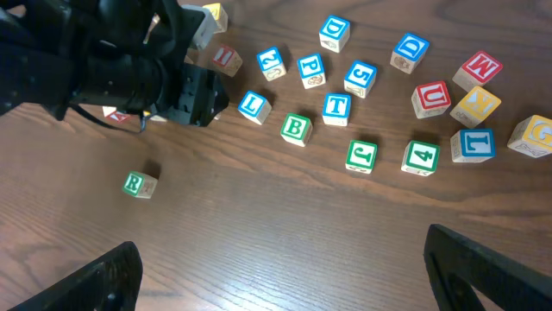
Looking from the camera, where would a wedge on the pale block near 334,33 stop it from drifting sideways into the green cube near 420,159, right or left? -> right
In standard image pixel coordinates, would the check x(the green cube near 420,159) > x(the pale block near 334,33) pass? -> yes
